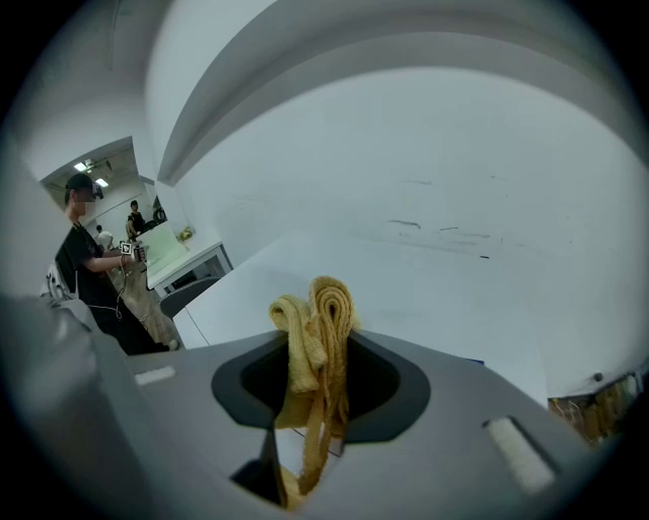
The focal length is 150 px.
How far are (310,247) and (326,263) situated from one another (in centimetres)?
6.3

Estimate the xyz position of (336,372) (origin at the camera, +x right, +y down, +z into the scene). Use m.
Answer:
(0.007, 0.072, 0.082)

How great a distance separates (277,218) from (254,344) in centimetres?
55.4

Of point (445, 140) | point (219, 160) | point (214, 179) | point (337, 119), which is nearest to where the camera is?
point (445, 140)

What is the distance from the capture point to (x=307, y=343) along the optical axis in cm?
8.0

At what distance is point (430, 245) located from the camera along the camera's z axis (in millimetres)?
330

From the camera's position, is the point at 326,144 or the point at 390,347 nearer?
the point at 390,347

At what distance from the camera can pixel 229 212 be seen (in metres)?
0.76

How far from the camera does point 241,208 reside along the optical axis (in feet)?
2.21

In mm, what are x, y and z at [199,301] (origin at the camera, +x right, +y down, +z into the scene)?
(-197, 70, 195)

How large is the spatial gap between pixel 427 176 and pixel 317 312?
34.8 centimetres

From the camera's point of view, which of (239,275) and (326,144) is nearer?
(239,275)

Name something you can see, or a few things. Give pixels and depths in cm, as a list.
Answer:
- bunched yellow cloth [316,310]: 8.5 cm

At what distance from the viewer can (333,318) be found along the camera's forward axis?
3.59 inches

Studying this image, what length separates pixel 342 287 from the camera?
96mm

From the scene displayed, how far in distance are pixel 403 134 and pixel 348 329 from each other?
36.9 centimetres

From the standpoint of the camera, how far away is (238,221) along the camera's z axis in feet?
2.46

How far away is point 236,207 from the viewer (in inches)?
27.34
